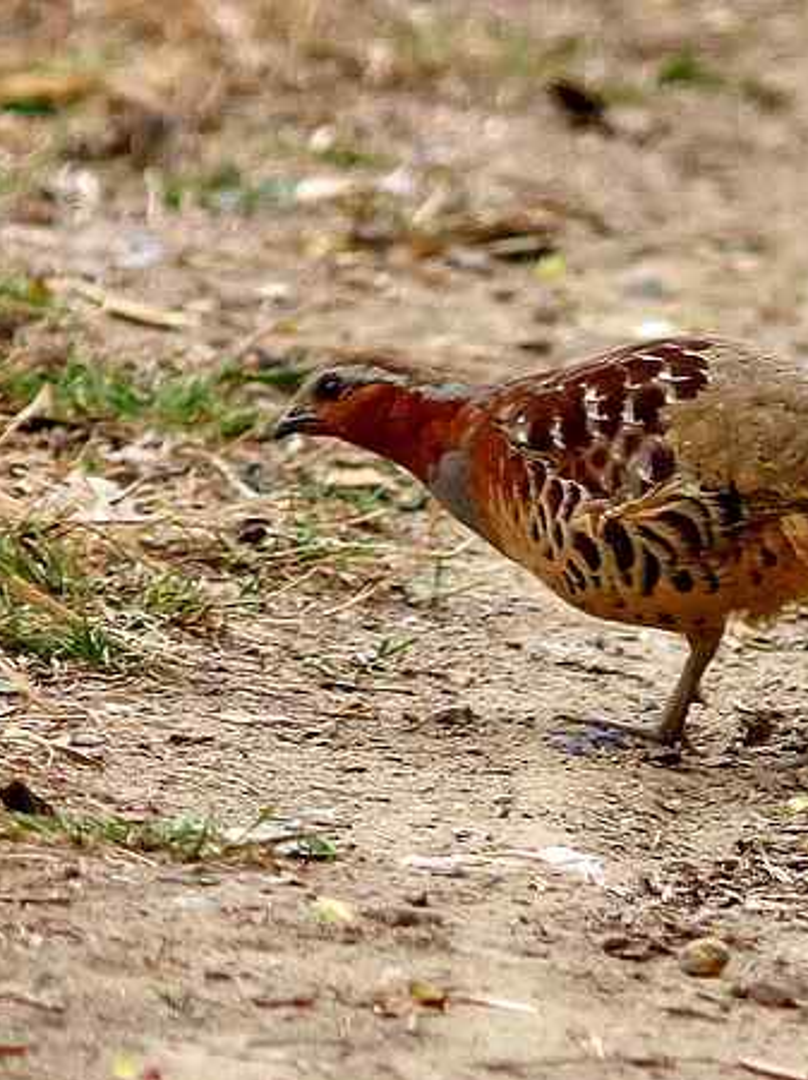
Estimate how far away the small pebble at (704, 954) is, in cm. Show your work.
Edge pixels: (677, 957), (731, 957)
Real size ≈ 8.0 cm
Apparent size = 731 - 677 = 54 px
Focal length ≈ 6010 px
Depth = focal length · real size / apparent size = 6010 · 8.0 / 54 = 890.4 cm
